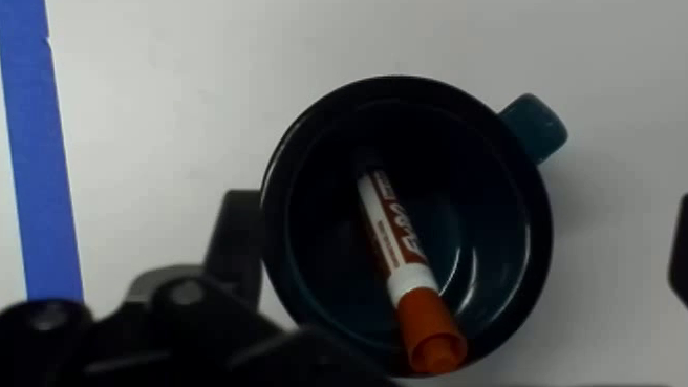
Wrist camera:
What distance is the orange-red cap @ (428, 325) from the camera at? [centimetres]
Its depth is about 24.9 cm.
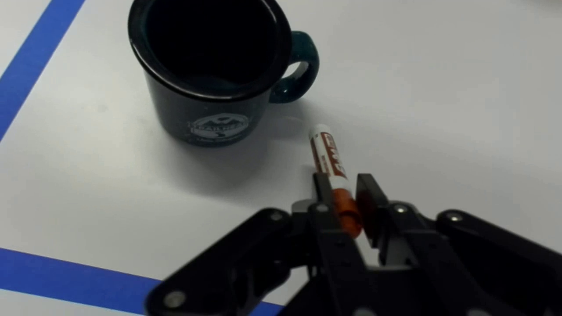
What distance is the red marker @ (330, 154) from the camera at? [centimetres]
Its depth is about 20.2 cm.
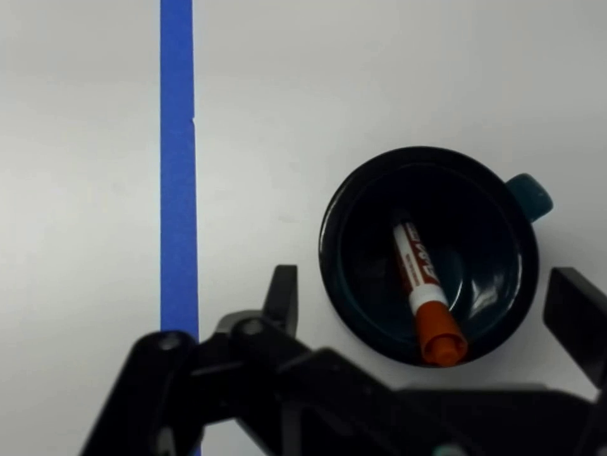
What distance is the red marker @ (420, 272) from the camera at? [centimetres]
Its depth is about 22.7 cm.
